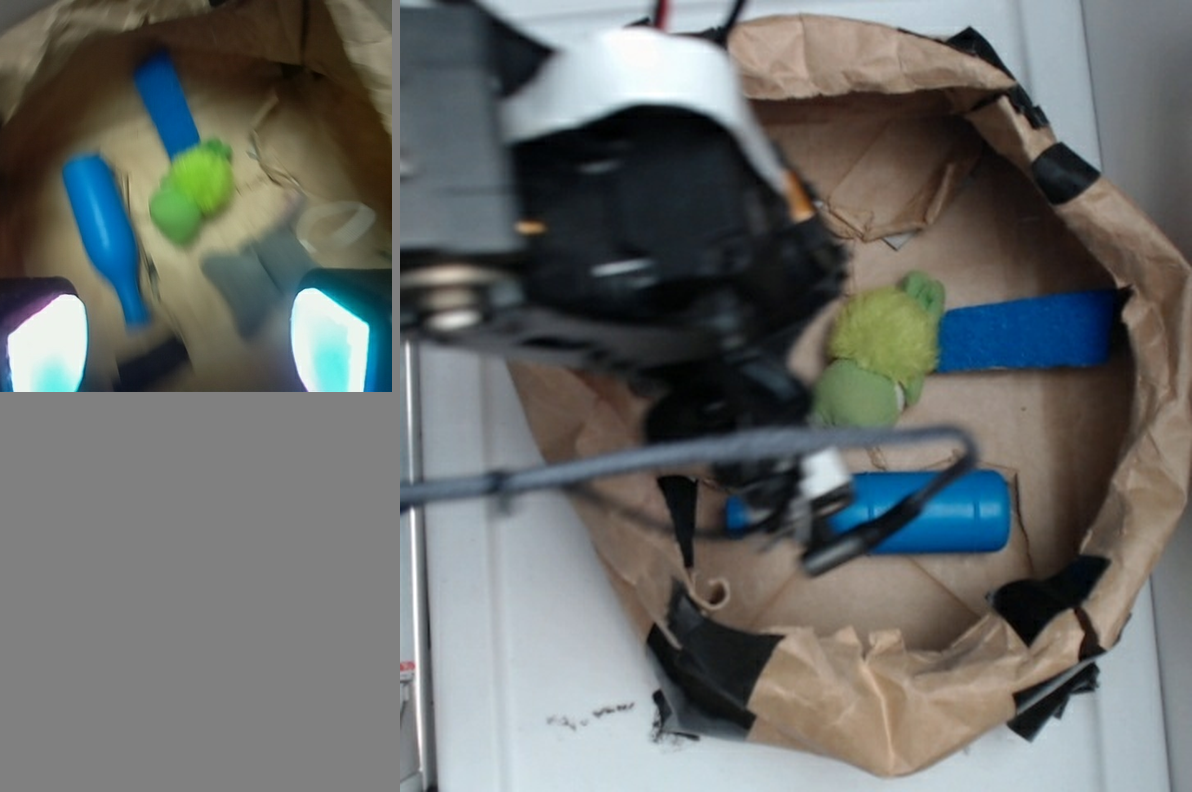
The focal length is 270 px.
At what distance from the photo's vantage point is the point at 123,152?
0.196 m

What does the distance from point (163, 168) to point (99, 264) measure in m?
0.080

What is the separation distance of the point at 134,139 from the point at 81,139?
0.129 feet

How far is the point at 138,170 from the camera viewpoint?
0.636 ft

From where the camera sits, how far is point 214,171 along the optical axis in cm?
17.1

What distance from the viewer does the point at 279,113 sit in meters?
0.201

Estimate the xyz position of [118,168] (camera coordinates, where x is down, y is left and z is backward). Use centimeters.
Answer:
(-2.0, 5.7, -19.3)

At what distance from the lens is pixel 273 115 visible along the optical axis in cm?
20.1

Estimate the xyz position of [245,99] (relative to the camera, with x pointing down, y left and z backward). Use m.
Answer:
(-0.072, -0.037, -0.202)

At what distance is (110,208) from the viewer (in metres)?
0.168

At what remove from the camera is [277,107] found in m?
0.201

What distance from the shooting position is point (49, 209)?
7.33 inches

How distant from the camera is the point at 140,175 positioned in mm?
193

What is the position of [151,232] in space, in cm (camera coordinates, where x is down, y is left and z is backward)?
(2.5, 3.0, -18.4)

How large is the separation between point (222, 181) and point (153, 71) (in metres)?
0.090

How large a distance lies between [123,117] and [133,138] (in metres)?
0.018
